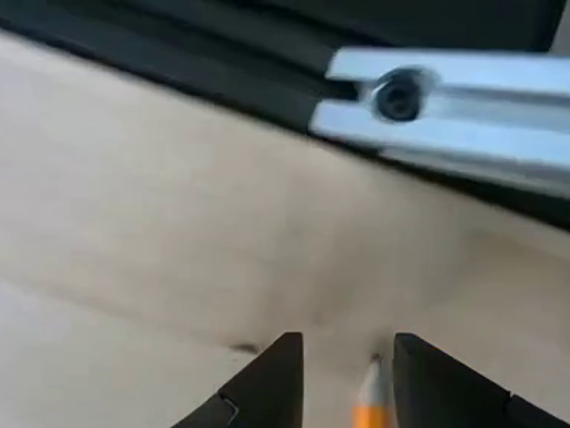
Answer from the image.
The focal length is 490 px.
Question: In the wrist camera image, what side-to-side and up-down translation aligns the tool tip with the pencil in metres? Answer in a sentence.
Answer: The offset is 0.005 m right and 0.018 m down.

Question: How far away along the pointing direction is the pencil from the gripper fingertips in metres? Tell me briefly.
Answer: 0.009 m ahead.

